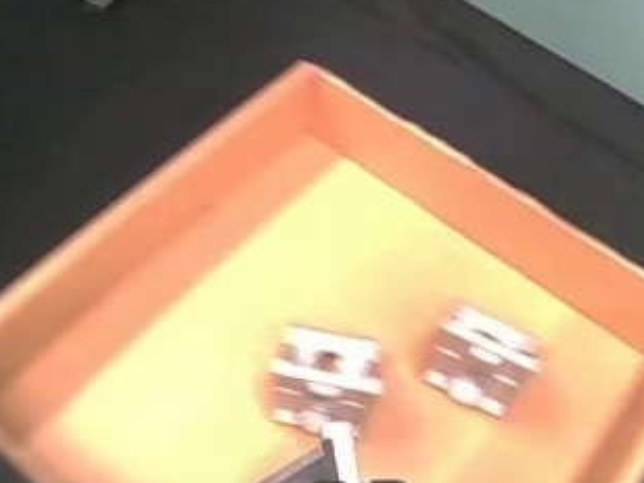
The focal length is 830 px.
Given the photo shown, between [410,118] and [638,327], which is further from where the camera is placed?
[410,118]

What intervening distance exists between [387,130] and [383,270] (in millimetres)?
61

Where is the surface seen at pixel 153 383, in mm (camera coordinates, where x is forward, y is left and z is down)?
(310, 64, 54)

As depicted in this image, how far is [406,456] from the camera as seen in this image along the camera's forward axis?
0.30m

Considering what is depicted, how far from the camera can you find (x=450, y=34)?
1.465 ft

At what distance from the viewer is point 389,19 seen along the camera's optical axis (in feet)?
1.47

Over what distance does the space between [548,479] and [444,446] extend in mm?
40

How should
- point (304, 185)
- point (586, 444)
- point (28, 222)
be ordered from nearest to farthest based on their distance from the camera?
point (586, 444) → point (28, 222) → point (304, 185)

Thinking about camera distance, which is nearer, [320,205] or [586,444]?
[586,444]

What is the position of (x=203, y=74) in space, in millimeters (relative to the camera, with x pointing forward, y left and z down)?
(411, 60, -84)

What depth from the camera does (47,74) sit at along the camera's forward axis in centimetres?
39.9

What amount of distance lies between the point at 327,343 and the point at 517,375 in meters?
0.07

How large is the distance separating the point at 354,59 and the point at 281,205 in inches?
4.20

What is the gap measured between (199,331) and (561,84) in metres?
0.24

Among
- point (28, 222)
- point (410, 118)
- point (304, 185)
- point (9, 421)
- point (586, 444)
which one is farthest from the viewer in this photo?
point (410, 118)

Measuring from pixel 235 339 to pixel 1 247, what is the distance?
4.22 inches

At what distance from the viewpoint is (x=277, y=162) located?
0.38 m

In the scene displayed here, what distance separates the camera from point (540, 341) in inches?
13.44

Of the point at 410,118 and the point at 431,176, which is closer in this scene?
the point at 431,176

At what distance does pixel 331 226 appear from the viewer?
36.2 cm

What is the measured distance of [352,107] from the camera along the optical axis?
0.36 m

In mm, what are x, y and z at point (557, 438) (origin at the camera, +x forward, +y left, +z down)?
(318, -89, 75)

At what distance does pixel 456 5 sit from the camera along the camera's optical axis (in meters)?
0.46
